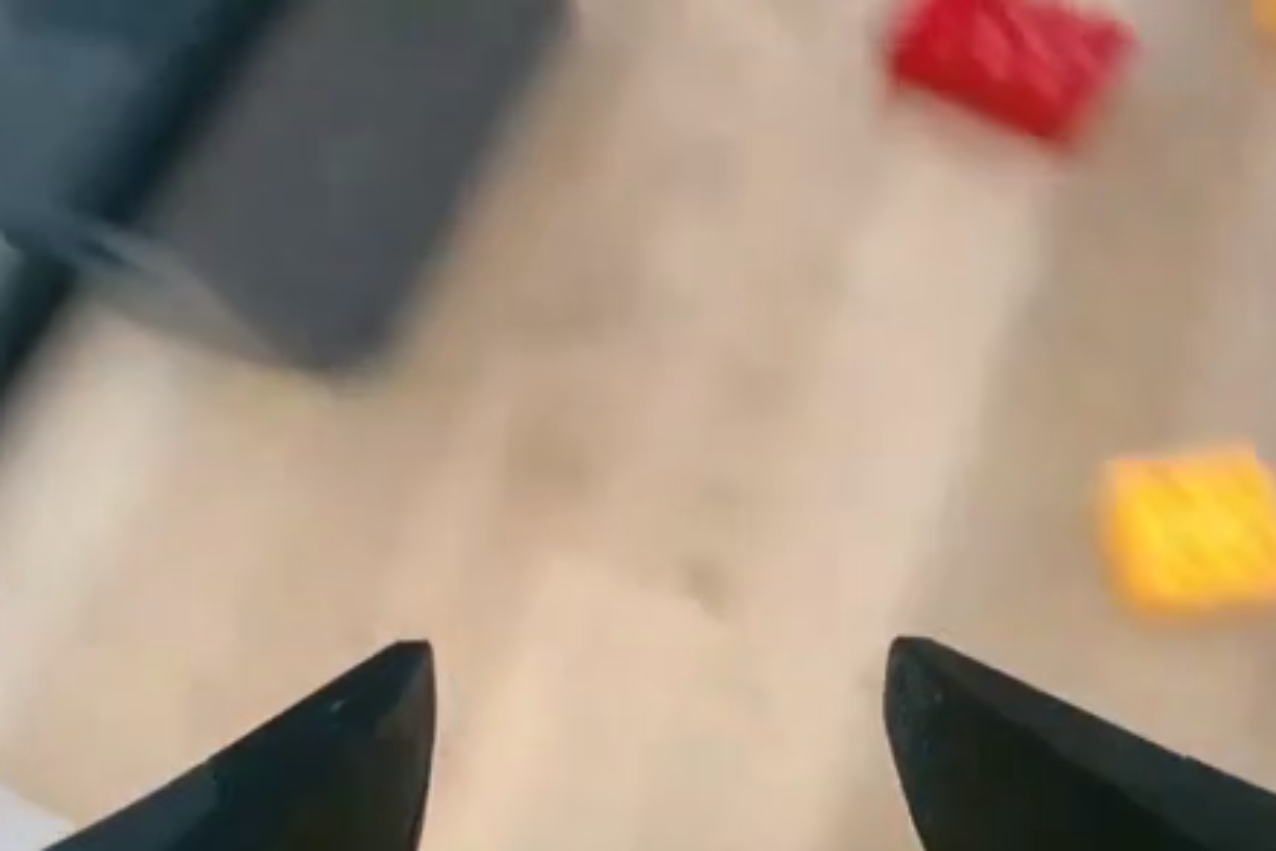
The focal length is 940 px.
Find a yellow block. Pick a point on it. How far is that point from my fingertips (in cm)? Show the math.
Where the fingertips would meet: pixel (655, 691), depth ≈ 11.0 cm
Yellow block: pixel (1202, 534), depth ≈ 21.7 cm
Ahead = object depth - fingertip depth = 21.7 - 11.0 = 10.7 cm
Right of the fingertips ≈ 13.8 cm
Down from the fingertips ≈ -1.7 cm
Distance = √(ahead² + right² + down²) = √(10.7² + 13.8² + (-1.7)²) = 17.5 cm
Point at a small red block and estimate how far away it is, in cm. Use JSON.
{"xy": [1019, 56], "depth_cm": 27.0}
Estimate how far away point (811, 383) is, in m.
0.27
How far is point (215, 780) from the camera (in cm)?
7.0
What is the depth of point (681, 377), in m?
0.28
